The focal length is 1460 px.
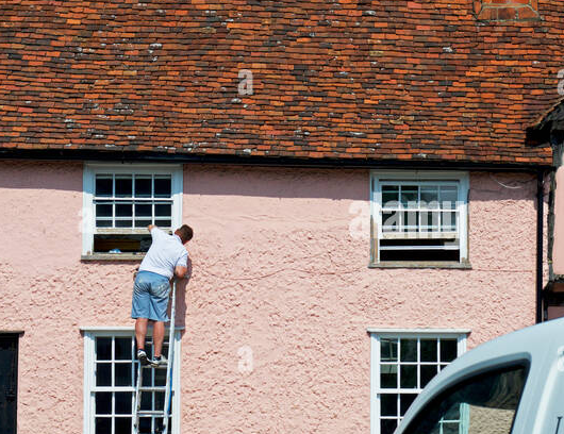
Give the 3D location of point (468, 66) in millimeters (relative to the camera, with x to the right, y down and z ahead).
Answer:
(2681, -2165, 20863)

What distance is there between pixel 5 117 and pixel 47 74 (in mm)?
1070

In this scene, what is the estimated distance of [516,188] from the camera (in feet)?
63.6

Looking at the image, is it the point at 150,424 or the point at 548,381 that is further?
the point at 150,424

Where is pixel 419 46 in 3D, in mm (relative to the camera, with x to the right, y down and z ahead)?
(2009, -2489, 21231)

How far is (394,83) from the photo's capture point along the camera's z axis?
20.5 meters

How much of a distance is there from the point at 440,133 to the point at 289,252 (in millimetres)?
2591

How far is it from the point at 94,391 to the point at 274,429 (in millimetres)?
2404

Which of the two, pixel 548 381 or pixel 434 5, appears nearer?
pixel 548 381

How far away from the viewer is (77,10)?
2179 cm

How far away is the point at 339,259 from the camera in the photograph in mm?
19435

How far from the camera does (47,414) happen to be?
19.2 metres

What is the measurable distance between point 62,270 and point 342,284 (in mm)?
3679

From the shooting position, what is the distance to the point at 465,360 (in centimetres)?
472

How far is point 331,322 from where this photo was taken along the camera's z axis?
19304mm

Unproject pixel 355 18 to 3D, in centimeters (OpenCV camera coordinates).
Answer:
(110, -294, 2169)

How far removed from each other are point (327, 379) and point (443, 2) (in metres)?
6.37

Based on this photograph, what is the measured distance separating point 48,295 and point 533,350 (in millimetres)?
15527

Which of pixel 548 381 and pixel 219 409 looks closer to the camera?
pixel 548 381

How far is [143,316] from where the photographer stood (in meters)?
18.9

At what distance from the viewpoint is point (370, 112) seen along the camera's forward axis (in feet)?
65.6
